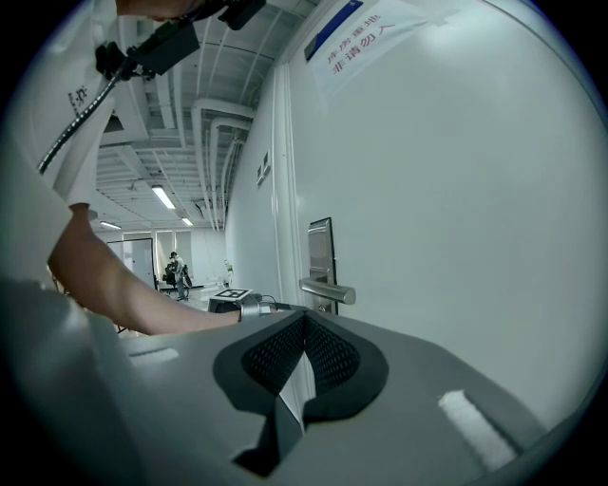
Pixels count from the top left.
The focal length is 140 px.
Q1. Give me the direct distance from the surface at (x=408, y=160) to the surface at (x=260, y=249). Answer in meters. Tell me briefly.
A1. The Euclidean distance from the surface at (x=408, y=160) to the surface at (x=260, y=249) measures 0.689 m.

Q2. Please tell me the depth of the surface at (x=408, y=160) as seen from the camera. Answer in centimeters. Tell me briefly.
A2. The depth of the surface at (x=408, y=160) is 14.4 cm.

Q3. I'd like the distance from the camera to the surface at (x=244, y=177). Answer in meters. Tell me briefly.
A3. The camera is separated from the surface at (x=244, y=177) by 1.119 m.

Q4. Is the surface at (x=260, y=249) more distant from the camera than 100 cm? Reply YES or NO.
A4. NO

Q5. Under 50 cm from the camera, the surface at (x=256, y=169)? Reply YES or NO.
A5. NO

